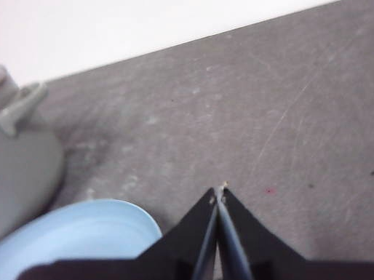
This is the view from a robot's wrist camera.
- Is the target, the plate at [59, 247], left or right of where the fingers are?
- left
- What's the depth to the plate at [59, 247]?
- 30.9 cm
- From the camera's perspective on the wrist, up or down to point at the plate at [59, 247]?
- down
